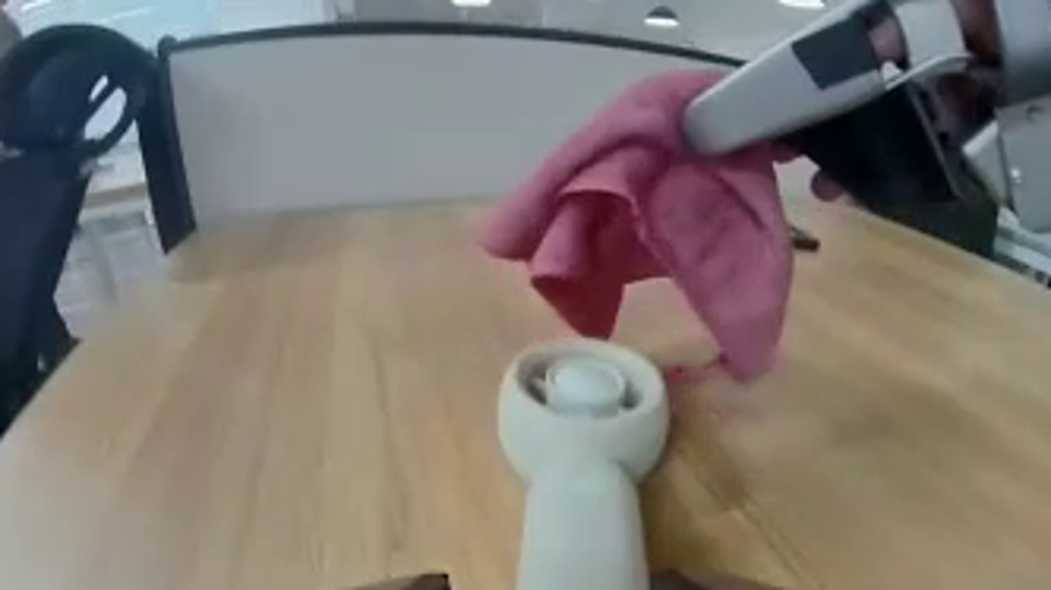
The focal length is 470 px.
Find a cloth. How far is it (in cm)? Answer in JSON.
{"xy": [620, 206], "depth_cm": 19.6}
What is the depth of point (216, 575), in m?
0.150
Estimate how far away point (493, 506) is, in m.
0.195
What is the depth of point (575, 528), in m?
0.150
